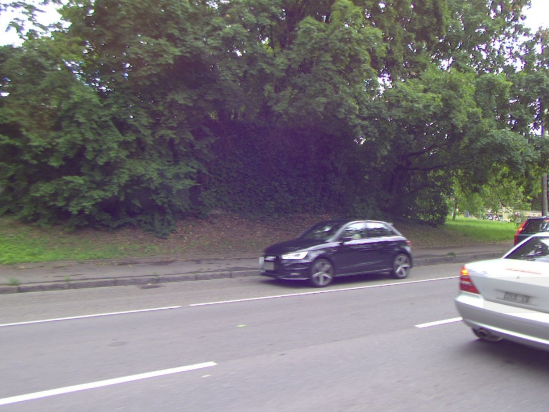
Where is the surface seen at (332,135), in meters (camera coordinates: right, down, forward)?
(2.41, -2.84, 18.46)

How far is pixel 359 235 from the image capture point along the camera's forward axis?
1022 cm

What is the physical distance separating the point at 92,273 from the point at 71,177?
11.6 feet

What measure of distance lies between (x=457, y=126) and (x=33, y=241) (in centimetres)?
1392

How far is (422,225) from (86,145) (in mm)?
16198

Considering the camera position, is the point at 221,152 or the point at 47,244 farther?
the point at 221,152

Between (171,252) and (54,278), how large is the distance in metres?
4.23

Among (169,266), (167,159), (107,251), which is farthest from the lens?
(167,159)

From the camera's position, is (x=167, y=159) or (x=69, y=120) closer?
(x=69, y=120)

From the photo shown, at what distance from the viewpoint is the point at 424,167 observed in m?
23.4

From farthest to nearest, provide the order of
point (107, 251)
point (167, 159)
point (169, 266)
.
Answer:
1. point (167, 159)
2. point (107, 251)
3. point (169, 266)

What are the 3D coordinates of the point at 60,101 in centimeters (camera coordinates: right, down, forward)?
(-567, -266, 1147)

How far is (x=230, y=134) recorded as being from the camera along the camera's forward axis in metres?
16.7

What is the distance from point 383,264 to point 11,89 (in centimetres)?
1045

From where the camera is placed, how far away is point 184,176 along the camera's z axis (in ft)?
45.1

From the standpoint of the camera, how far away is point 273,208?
57.9ft

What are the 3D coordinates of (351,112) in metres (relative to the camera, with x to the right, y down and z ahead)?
(2.43, -2.84, 13.98)

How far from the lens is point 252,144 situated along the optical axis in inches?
678

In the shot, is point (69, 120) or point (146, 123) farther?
point (146, 123)

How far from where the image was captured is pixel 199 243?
14028 millimetres

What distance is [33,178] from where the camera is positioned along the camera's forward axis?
42.9ft

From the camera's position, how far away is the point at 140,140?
42.1 feet

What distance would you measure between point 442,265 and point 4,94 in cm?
1279
